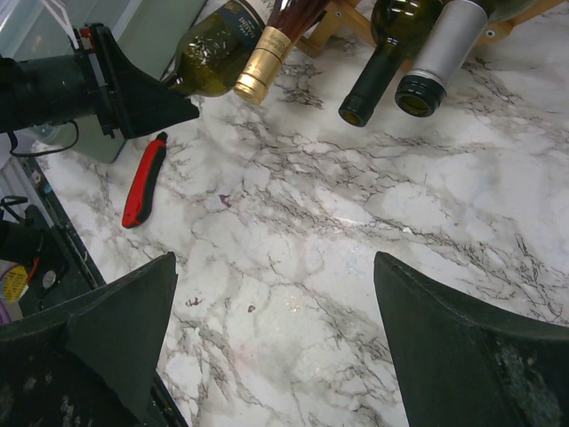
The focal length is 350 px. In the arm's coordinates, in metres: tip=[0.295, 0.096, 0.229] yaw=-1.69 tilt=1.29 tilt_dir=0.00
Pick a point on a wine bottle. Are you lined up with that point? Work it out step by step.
Wine bottle: at (463, 21)
Going straight down, the gripper lands at: (374, 316)
Offset right in the image ≈ 0.104 m
Offset up in the image ≈ 0.149 m
Image right, in the arm's axes = (cos(yaw), sin(yaw)) = (cos(-1.69), sin(-1.69)) = (-0.119, -0.993)
Image up, in the arm's axes = (-sin(yaw), cos(yaw)) = (0.993, -0.119)
Move = offset right * image right + offset up * image up = 0.104 * (-0.119, -0.993) + 0.149 * (0.993, -0.119) = (0.136, -0.121) m
New position = tip + move = (0.295, 0.096) + (0.136, -0.121) = (0.431, -0.025) m
Distance to move = sqrt(0.136^2 + (-0.121)^2) = 0.182 m
Lined up (within 0.02 m)? 0.182 >= 0.02, so no
